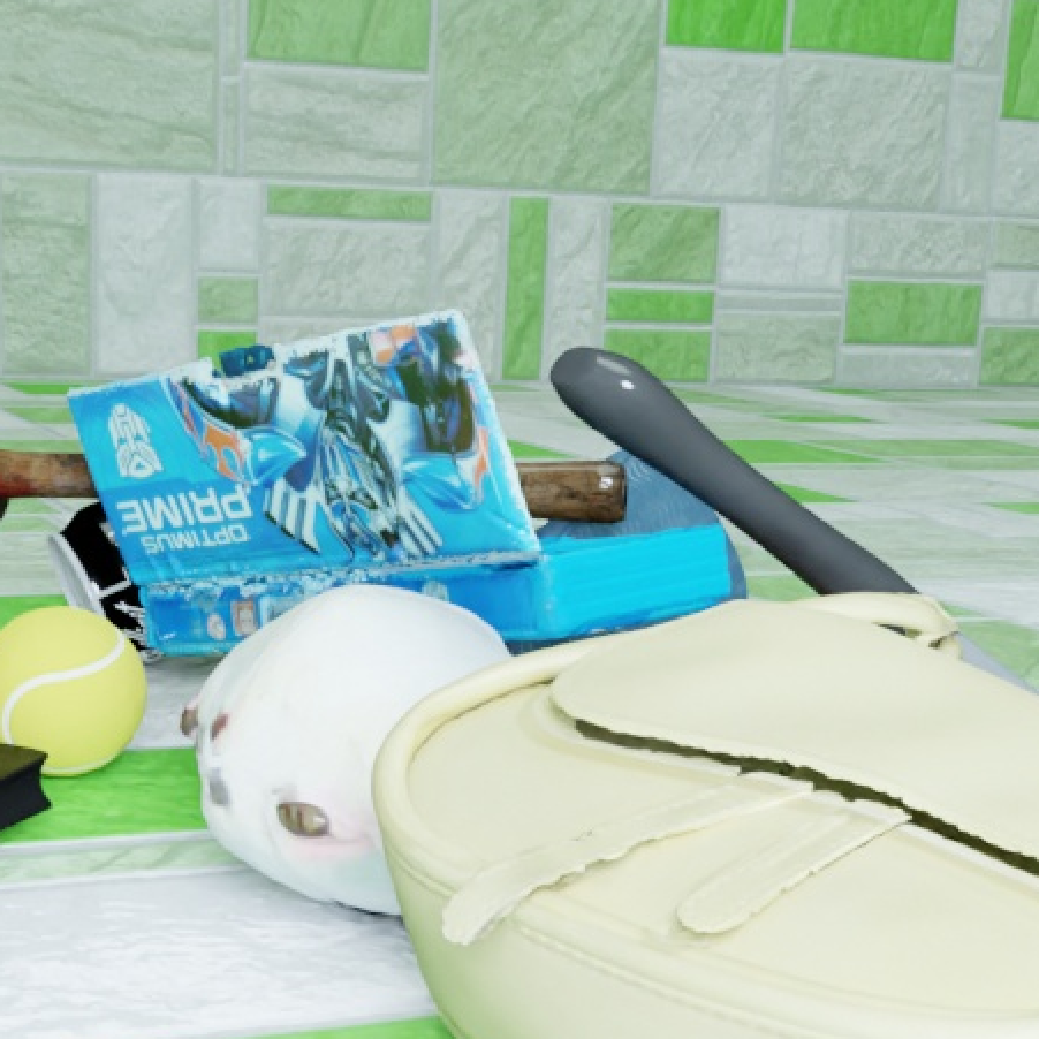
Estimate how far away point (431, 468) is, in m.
0.725
